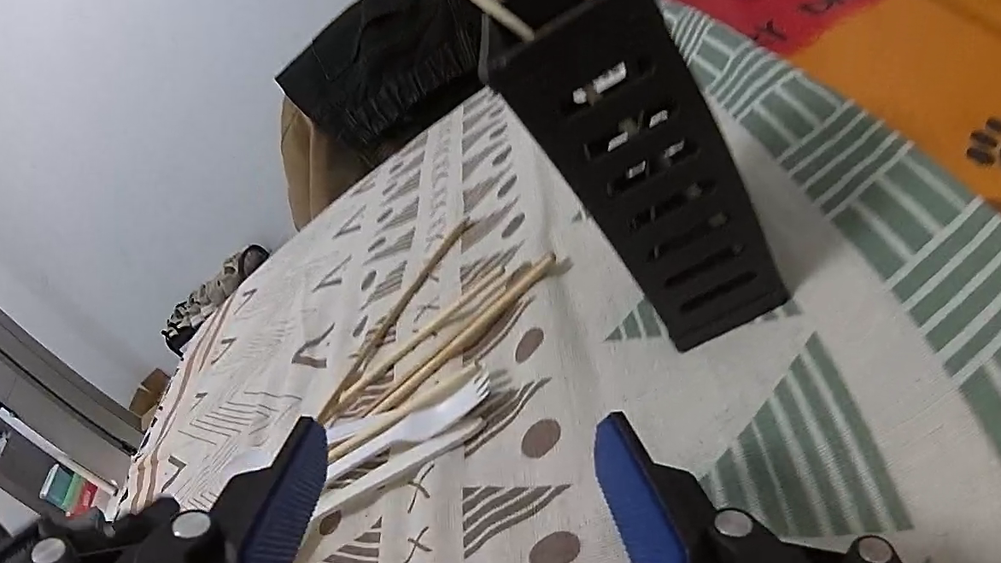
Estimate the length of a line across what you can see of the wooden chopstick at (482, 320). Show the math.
Actual size ≈ 12.0 cm
Endpoints: (381, 411), (555, 256)
Apparent size = √((555 − 381)² + (411 − 256)²) = 233 px
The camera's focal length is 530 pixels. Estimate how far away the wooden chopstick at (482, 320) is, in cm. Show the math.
Distance = focal length × actual size / apparent size = 530 × 12.0 / 233 = 27.3 cm
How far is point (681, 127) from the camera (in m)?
0.123
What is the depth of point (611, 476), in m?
0.110
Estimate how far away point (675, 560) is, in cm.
7.1
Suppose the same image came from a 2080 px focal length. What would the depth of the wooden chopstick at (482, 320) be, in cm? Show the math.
Distance = focal length × actual size / apparent size = 2080 × 12.0 / 233 = 107.1 cm
